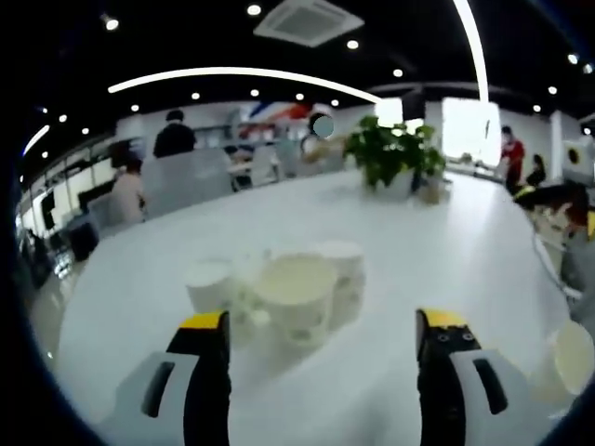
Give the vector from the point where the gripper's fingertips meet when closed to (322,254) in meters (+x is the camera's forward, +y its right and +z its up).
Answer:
(0.074, 0.007, 0.024)

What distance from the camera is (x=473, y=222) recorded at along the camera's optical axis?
44.8 cm

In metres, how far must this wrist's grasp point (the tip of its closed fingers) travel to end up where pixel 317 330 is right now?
0.061

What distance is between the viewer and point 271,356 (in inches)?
6.63

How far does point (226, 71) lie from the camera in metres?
2.282

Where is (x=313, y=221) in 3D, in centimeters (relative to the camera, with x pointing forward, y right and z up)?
(50.5, -0.9, 1.7)

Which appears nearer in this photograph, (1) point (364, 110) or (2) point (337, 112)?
(1) point (364, 110)

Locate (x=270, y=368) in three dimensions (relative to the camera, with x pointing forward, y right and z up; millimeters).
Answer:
(154, -46, -137)

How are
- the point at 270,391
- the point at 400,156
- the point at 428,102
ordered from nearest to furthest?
1. the point at 270,391
2. the point at 400,156
3. the point at 428,102

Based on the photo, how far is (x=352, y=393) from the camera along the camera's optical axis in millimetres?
127

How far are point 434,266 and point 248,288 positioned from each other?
0.291 metres

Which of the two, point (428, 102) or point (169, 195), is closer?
point (169, 195)

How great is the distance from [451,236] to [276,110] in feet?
19.526

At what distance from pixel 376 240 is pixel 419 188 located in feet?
1.376

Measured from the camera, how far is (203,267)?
0.175 m

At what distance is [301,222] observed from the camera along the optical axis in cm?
50.4

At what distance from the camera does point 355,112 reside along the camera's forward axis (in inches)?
229.13

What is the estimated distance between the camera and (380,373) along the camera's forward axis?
143mm

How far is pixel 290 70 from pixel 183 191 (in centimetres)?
439.0

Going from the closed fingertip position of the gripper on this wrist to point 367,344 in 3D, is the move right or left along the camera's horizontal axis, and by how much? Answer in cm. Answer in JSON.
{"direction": "right", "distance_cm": 5.5}

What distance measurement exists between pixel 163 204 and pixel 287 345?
860 millimetres

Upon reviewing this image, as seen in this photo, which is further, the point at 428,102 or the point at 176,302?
the point at 428,102

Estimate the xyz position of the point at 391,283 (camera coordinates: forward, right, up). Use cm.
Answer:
(26.6, 10.8, -8.1)

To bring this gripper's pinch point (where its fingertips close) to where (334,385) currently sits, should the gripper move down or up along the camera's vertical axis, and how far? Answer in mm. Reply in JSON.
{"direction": "down", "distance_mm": 91}

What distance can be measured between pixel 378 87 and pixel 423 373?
19.286 ft

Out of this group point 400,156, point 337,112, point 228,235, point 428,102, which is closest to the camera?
point 228,235

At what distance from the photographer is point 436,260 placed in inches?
12.05
